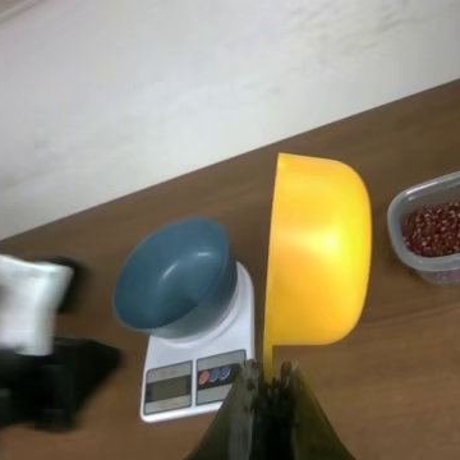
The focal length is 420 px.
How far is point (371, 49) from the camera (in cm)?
66.9
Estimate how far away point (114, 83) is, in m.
0.698
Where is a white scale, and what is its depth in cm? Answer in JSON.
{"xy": [193, 364], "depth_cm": 51.7}
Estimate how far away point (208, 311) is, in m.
0.486
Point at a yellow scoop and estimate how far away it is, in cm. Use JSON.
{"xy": [321, 210], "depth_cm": 10.0}
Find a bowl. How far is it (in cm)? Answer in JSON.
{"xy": [179, 272], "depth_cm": 59.7}
